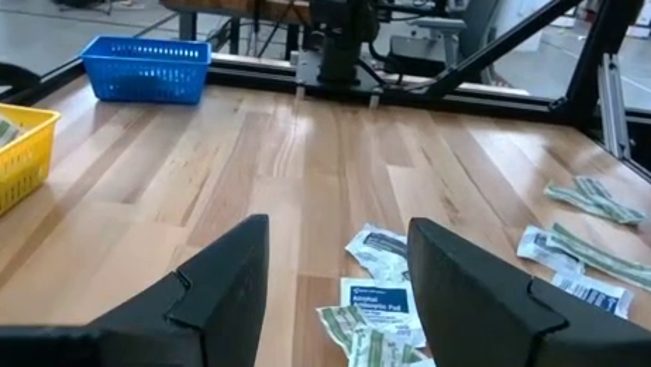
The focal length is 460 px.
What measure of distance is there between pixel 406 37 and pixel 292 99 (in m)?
1.28

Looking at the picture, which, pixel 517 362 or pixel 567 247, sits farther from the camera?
pixel 567 247

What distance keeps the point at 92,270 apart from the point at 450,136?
18.00 inches

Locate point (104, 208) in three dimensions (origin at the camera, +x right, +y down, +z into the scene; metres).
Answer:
(-0.178, 0.020, 0.361)

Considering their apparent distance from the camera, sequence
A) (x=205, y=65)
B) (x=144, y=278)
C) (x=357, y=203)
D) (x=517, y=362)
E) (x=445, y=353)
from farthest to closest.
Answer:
1. (x=205, y=65)
2. (x=357, y=203)
3. (x=144, y=278)
4. (x=445, y=353)
5. (x=517, y=362)

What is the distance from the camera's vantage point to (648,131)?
694 millimetres

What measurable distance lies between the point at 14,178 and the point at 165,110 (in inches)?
9.65

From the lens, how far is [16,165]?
331mm

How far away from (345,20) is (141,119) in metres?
0.29

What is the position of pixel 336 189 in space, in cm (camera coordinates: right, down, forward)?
(0.9, 0.6, 43.6)

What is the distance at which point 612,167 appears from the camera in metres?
0.58

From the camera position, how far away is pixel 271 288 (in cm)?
30.5

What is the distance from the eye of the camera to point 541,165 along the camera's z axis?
55.4cm

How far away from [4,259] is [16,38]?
3784mm

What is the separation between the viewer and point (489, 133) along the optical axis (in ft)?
2.08

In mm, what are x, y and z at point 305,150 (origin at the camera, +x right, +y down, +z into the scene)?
(-23, -37, 507)

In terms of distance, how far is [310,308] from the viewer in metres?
0.29

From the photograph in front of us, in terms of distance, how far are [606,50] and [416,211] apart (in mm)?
423

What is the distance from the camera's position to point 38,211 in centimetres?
34.5

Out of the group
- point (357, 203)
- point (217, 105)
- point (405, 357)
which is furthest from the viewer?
point (217, 105)

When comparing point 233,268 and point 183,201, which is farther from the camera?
point 183,201

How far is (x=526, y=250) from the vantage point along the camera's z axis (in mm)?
382

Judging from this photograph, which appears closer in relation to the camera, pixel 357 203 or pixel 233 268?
pixel 233 268
